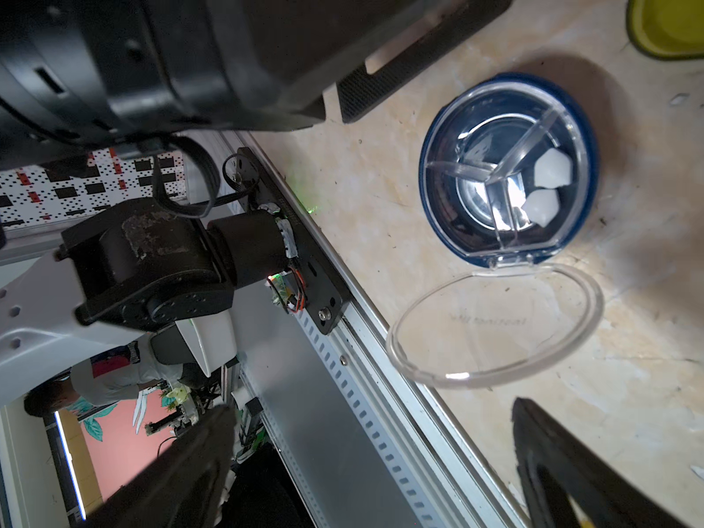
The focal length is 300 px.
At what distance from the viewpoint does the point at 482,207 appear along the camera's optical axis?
0.13 meters

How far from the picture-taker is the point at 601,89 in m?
0.10

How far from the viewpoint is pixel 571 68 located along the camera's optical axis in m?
0.10

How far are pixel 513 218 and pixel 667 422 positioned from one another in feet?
0.32

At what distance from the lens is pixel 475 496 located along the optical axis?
210mm

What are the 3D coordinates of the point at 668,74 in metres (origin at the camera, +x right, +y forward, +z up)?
(0.099, 0.086, 0.055)

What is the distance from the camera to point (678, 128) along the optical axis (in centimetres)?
8.7

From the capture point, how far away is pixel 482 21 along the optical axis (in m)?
0.11

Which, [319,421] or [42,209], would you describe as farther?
[42,209]

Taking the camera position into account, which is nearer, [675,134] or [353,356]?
[675,134]

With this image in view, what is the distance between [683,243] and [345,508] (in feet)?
1.57

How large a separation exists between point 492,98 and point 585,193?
0.162ft

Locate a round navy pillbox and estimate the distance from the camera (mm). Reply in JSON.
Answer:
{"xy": [507, 169], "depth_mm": 115}

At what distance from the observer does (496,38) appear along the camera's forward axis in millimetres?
118

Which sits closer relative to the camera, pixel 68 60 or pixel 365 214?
pixel 68 60

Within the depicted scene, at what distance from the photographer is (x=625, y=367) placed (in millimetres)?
118

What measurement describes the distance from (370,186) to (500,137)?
3.83 inches

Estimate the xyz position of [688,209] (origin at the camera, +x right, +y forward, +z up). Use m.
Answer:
(0.112, 0.091, 0.017)
